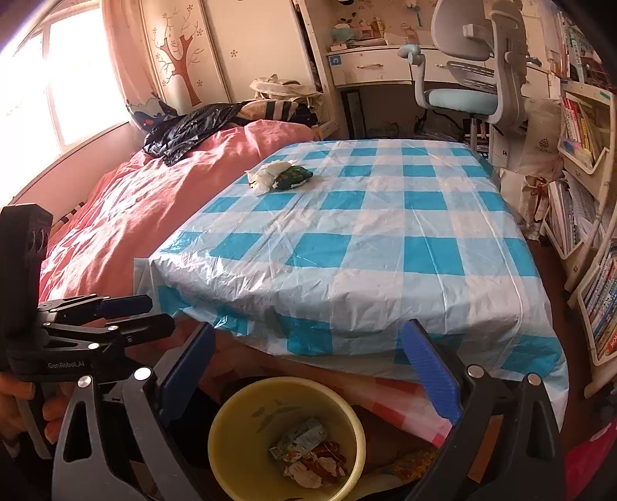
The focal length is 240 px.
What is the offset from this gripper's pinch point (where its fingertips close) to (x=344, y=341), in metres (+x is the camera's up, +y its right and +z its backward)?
(-0.033, 0.029, -0.061)

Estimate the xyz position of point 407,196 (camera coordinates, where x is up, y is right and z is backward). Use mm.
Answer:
(82, 130, -284)

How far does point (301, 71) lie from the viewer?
37.69 inches

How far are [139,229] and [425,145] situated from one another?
0.609m

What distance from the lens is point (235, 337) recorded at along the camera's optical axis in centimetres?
27.3

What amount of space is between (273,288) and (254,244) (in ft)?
0.277

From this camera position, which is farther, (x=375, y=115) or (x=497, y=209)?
(x=375, y=115)

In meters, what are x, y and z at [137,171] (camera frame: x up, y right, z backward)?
(0.410, -0.799, -0.840)

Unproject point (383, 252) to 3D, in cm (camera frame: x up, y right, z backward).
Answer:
(0.6, 6.8, -21.1)

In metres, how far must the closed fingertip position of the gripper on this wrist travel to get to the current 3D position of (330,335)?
0.072

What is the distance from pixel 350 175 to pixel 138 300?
351 mm

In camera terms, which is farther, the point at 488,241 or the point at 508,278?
the point at 488,241

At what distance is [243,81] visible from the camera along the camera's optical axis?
3.569 feet

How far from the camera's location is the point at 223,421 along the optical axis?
0.984 ft

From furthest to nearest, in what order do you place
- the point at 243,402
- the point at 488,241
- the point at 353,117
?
the point at 353,117, the point at 243,402, the point at 488,241

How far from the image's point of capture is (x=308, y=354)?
0.218m

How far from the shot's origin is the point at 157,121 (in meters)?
1.055

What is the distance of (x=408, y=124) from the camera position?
1.369 meters

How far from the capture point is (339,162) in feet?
1.438

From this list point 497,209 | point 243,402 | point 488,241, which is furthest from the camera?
point 243,402

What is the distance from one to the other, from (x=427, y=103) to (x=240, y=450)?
1.107m

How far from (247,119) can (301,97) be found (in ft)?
1.124

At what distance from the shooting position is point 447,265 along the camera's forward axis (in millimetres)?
177

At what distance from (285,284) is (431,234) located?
15.1 centimetres

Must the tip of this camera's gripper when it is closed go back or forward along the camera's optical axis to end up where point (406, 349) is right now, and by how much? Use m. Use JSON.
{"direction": "back", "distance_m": 0.027}

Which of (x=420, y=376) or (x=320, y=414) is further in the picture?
(x=320, y=414)

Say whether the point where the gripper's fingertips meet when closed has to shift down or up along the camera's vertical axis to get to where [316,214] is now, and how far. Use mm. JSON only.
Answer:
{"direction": "up", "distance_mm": 92}
